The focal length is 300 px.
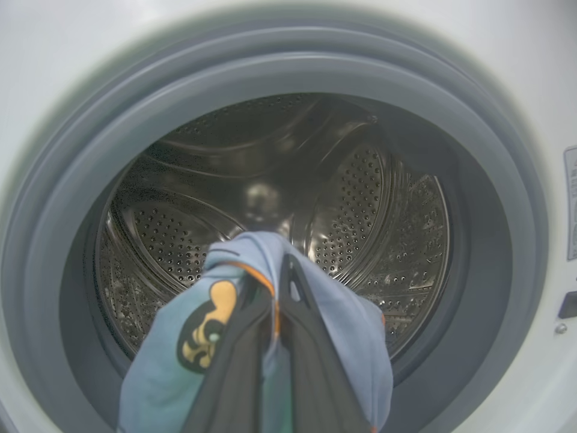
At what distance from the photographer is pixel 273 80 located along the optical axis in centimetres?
10.7

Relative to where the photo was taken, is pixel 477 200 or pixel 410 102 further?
pixel 477 200

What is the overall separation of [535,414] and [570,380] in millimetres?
38

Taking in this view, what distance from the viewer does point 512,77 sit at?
0.418 ft

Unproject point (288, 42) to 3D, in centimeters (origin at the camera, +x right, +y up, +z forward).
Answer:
(0.0, 6.1, 10.1)

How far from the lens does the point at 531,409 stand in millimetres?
226

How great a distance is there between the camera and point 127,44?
0.297 ft

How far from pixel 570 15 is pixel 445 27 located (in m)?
0.062

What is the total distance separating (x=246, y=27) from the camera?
3.81 inches

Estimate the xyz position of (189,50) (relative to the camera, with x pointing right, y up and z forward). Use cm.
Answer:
(-3.3, 5.5, 9.5)

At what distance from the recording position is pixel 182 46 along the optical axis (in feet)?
0.308

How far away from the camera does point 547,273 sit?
0.579 ft

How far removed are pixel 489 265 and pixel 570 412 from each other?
150mm

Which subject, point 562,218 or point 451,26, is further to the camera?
point 562,218

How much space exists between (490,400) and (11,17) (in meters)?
0.332

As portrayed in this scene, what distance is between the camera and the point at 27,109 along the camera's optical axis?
91 mm

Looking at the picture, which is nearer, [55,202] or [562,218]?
[55,202]
